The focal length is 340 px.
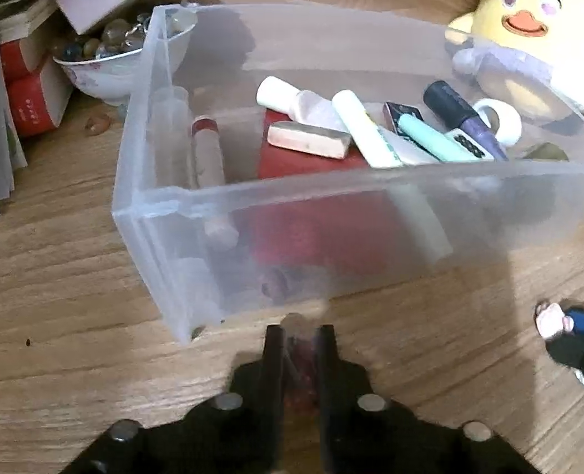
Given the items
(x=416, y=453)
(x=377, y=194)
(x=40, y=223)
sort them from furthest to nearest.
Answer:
(x=40, y=223) > (x=377, y=194) > (x=416, y=453)

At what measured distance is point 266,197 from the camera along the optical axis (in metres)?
0.073

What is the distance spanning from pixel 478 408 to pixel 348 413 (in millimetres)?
83

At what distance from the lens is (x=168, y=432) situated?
0.068 meters

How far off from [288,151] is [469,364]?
0.133 metres

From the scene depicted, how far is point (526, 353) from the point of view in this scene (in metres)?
0.133

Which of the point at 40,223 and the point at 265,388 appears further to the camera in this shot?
the point at 40,223

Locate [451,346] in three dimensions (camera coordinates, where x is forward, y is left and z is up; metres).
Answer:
(0.134, -0.071, -0.048)

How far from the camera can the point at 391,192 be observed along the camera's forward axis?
0.084m

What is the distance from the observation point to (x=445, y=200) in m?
0.097

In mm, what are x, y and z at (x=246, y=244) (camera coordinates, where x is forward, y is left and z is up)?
(87, 12, -2)

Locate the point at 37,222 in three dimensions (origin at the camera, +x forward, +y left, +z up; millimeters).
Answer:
(150, 141, 10)

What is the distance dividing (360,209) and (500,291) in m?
0.120

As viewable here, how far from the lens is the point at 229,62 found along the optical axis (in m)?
0.193

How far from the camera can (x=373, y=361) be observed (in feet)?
0.420

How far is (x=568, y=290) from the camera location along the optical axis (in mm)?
160

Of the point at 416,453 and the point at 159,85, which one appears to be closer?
the point at 416,453

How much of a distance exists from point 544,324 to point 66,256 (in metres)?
0.244

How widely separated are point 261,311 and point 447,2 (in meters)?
0.384

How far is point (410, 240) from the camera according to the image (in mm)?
116

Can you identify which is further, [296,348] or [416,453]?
[296,348]

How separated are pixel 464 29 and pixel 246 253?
377mm

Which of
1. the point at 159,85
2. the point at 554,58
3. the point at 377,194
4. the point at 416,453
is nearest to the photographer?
the point at 416,453
